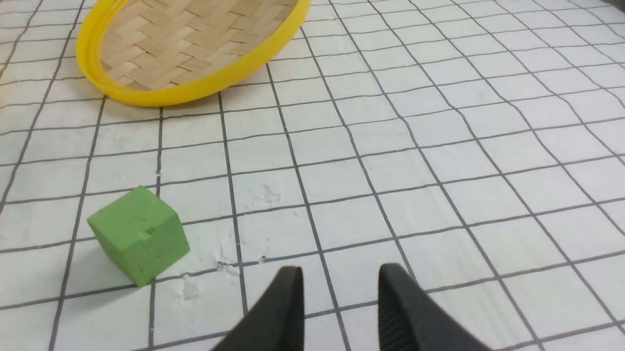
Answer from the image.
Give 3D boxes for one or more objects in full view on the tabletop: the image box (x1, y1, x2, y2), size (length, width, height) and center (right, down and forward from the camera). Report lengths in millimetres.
green cube: [87, 186, 190, 287], [36, 34, 36], [-95, 37, 248] mm

